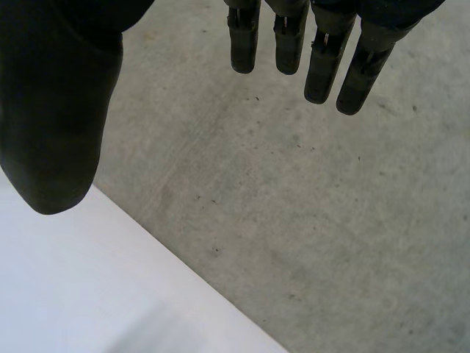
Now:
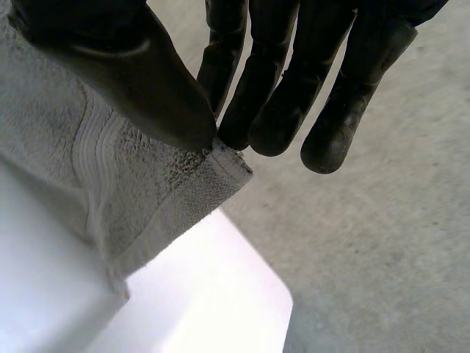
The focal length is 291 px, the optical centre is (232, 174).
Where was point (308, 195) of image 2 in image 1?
[338, 275]
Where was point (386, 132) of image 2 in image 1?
[405, 193]
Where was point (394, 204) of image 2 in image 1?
[436, 268]
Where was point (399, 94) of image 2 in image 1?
[408, 153]
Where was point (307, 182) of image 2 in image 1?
[334, 261]
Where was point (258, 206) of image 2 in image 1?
[283, 298]
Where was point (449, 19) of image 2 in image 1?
[432, 80]
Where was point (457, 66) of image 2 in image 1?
[455, 119]
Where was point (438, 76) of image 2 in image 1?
[439, 130]
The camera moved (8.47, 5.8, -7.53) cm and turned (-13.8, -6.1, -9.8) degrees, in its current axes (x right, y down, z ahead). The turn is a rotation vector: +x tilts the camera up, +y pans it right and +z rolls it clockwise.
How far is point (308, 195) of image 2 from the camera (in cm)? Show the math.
In image 1: (338, 275)
Lens distortion: small
Without the rotation = (338, 275) rotated by (13.8, 6.1, 9.8) degrees = (354, 223)
Shift in x = 354 - 308 = 46 px
Pixels from centre = 354 - 232 = 122 px
Depth = (focal length × move right - pixels from centre × move ahead) / shift = (291 × 8.47 - 122 × (-7.53)) / 46 = (2464.77 - (-918.66)) / 46 = 3383.43 / 46 = 73.6 cm
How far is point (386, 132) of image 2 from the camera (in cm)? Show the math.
In image 1: (405, 193)
Lens distortion: small
Without the rotation = (405, 193) rotated by (13.8, 6.1, 9.8) degrees = (450, 156)
Shift in x = 450 - 386 = 64 px
Pixels from centre = 450 - 232 = 218 px
Depth = (focal length × move right - pixels from centre × move ahead) / shift = (291 × 8.47 - 218 × (-7.53)) / 64 = (2464.77 - (-1641.54)) / 64 = 4106.31 / 64 = 64.2 cm
